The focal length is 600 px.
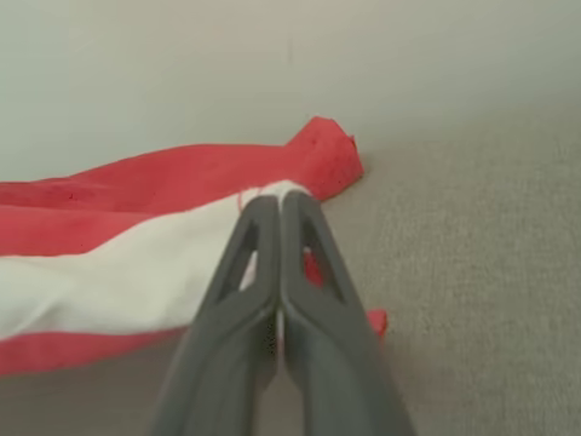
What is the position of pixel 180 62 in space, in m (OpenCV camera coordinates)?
(-0.091, -0.130, 0.493)

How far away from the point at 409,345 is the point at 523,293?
0.05 metres

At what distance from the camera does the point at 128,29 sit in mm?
484

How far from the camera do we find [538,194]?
28.1 centimetres

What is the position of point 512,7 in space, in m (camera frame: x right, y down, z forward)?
(0.148, -0.140, 0.387)

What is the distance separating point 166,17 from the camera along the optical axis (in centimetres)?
46.6

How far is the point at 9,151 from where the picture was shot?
24.76 inches

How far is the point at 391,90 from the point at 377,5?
0.225 feet

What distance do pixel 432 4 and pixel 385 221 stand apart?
182 millimetres

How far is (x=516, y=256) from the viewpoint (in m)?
0.26

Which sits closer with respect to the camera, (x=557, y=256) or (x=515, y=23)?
(x=557, y=256)

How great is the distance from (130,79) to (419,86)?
249 mm

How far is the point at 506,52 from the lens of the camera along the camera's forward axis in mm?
409

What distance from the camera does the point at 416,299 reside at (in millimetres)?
257

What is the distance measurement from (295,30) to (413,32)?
8.7 centimetres

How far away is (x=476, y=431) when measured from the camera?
0.20m

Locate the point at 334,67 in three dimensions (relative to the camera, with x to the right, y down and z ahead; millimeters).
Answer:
(34, -117, 455)

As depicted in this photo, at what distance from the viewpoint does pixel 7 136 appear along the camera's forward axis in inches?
24.13

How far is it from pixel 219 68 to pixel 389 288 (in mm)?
285
